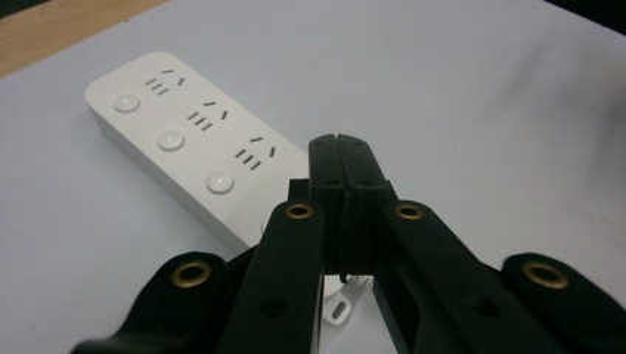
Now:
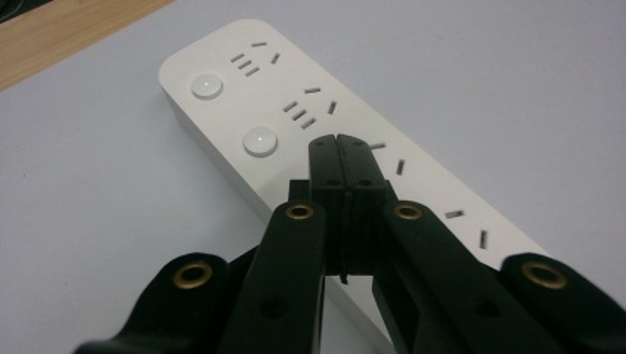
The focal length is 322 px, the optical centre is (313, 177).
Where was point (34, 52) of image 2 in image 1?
out of view
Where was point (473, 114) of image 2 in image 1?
[334, 117]
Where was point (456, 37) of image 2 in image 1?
[324, 63]
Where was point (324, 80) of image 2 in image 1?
[218, 96]
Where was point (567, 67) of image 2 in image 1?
[399, 83]
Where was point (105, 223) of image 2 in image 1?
[42, 215]
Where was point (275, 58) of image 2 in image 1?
[180, 81]
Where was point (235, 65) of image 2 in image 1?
[149, 87]
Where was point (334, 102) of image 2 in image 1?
[226, 111]
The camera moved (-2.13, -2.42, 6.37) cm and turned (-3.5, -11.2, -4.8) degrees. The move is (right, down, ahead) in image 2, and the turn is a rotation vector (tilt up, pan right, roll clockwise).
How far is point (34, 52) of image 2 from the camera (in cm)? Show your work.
In image 1: out of view, so can't triangulate
Depth by eye ≈ 23.1 cm
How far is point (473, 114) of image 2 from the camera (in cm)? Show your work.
In image 1: (334, 117)
Lens distortion: small
Without the rotation = (334, 117) rotated by (3.5, 11.2, 4.8) degrees = (406, 99)
Shift in x = 406 − 473 = -67 px
Pixels from centre = 406 − 313 = 93 px
Depth = (focal length × move right − pixels from centre × move ahead) ÷ shift = (322 × (-2.13) − 93 × 6.37) ÷ (-67) = (-685.86 − 592.41) ÷ (-67) = -1278.27 ÷ (-67) = 19.1 cm
